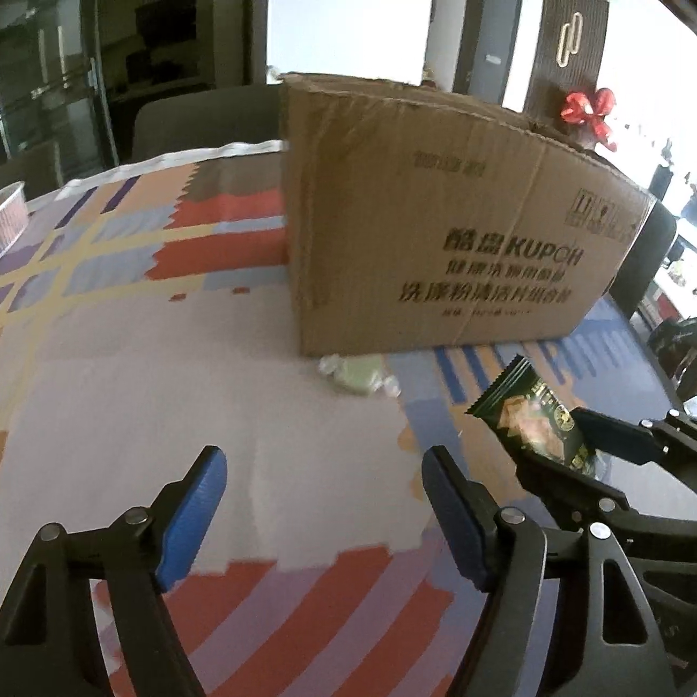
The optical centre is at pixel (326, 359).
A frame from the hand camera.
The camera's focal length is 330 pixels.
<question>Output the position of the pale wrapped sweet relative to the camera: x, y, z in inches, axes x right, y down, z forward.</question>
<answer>[0.7, 0.2, 7.4]</answer>
